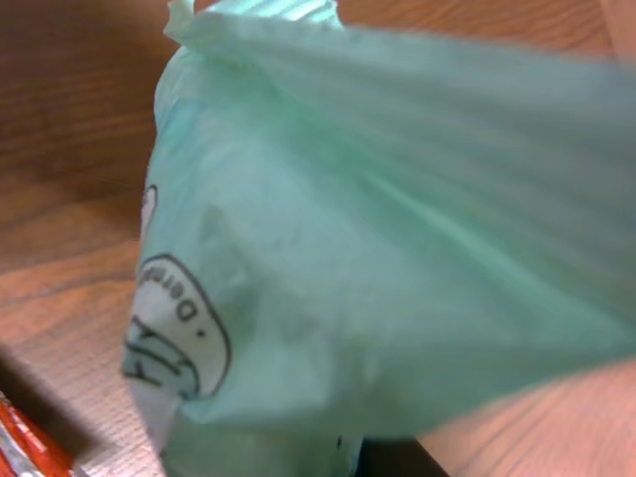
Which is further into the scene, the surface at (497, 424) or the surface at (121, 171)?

the surface at (497, 424)

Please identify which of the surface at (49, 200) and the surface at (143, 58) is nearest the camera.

the surface at (49, 200)

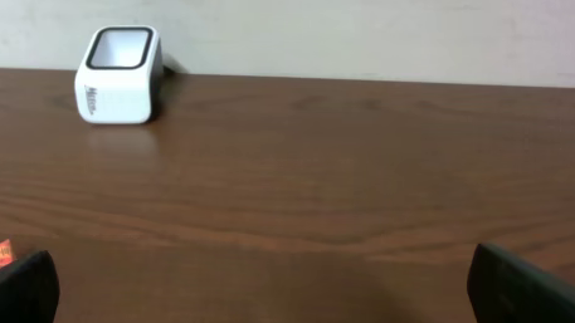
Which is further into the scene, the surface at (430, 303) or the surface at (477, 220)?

the surface at (477, 220)

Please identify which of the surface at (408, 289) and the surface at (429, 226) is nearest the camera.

the surface at (408, 289)

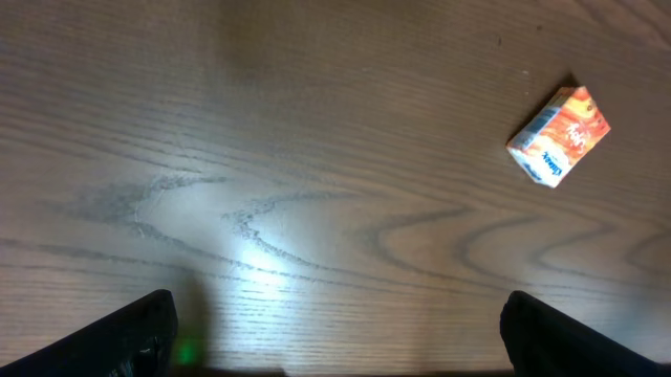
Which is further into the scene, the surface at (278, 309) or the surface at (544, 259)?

the surface at (544, 259)

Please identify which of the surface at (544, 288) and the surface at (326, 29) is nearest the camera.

the surface at (326, 29)

